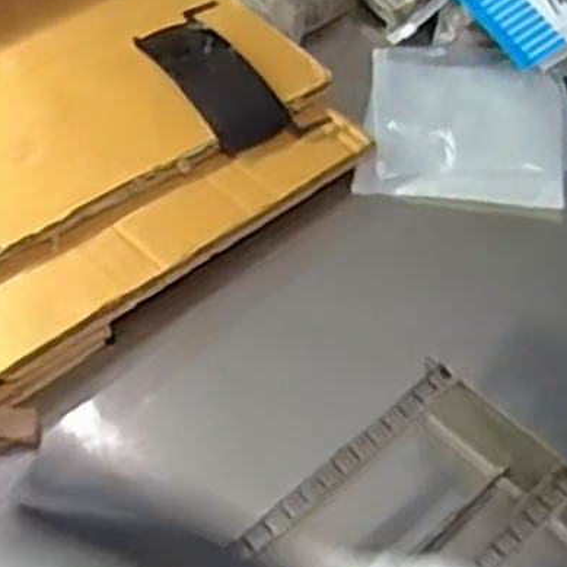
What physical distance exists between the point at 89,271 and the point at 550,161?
0.335 meters

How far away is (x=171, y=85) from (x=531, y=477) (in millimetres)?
395

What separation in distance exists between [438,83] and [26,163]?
320mm

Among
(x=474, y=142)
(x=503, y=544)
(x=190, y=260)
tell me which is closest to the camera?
(x=503, y=544)

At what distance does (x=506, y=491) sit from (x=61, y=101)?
0.432m

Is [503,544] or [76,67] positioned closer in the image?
[503,544]

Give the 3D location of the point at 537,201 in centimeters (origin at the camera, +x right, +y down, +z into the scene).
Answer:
(17.8, -5.7, 74.7)

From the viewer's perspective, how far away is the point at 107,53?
33.29 inches

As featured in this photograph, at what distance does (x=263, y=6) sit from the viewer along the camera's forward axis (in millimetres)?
888

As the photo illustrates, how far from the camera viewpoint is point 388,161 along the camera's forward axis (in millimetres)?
794

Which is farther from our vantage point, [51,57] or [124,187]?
[51,57]

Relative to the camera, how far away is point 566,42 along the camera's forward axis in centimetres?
82.1

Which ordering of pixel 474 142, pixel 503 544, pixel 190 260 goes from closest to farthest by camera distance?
pixel 503 544, pixel 190 260, pixel 474 142

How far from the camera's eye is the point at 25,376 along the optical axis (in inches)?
26.47

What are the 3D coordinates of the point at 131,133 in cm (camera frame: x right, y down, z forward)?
(-11.0, -10.9, 78.6)

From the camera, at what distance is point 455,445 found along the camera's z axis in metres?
0.636

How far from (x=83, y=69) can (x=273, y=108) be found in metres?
0.152

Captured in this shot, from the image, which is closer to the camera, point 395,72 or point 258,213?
point 258,213

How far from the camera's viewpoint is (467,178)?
30.53 inches

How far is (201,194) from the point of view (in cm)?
75.1

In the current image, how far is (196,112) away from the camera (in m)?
0.794

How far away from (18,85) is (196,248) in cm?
21.6

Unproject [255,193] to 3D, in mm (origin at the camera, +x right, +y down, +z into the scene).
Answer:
(-19, -63, 750)
